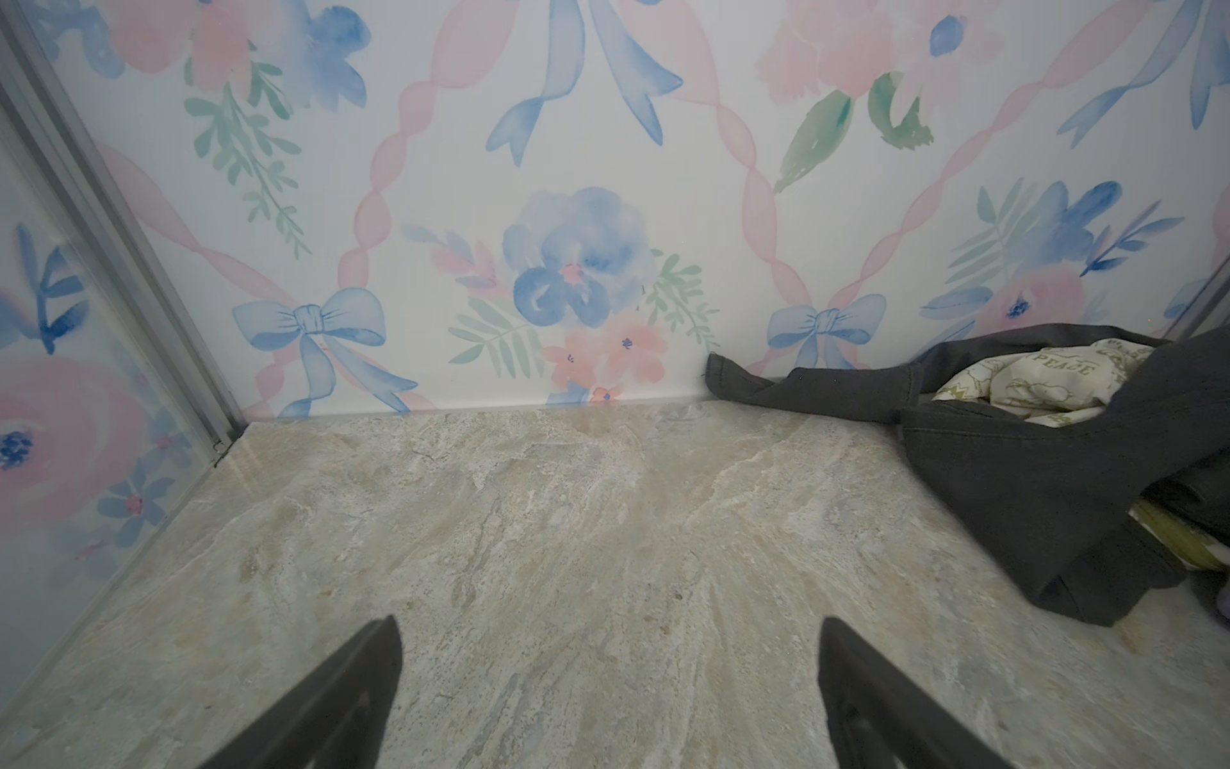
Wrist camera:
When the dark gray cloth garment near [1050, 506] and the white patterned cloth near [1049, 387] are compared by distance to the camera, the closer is the dark gray cloth garment.
